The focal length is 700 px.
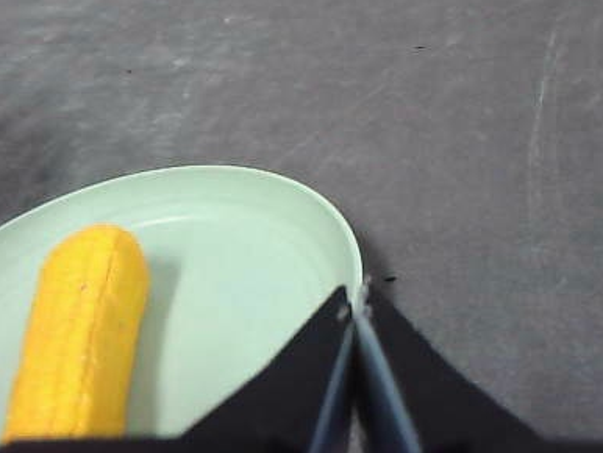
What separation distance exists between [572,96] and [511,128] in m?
0.051

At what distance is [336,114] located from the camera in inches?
17.45

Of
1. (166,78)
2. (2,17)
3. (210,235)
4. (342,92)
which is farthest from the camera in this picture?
(2,17)

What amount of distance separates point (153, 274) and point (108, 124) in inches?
7.26

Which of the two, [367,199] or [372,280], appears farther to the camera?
[367,199]

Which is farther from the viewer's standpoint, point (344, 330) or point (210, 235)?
point (210, 235)

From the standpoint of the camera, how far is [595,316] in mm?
275

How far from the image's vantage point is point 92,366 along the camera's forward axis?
25.9cm

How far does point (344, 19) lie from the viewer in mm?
567

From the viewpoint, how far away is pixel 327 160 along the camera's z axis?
403mm

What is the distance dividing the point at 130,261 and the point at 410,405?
0.782 feet

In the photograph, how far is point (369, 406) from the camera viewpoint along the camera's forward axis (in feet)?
0.355

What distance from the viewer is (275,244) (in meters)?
0.335

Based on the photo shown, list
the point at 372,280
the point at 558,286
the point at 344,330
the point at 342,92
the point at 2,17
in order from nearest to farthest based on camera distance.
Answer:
the point at 344,330 < the point at 558,286 < the point at 372,280 < the point at 342,92 < the point at 2,17

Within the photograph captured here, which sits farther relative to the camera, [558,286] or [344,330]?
[558,286]

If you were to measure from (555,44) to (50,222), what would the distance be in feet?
1.113

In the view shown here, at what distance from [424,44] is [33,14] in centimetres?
42.1

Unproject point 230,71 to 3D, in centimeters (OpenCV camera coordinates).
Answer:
(-5.3, -11.7, 52.5)

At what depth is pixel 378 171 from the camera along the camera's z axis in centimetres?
38.5

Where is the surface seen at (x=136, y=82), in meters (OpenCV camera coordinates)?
(-0.125, -0.110, 0.538)

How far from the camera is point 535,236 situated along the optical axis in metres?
0.318

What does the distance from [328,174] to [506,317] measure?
0.143 metres

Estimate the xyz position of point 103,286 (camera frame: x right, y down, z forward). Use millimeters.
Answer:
(-77, 23, 288)
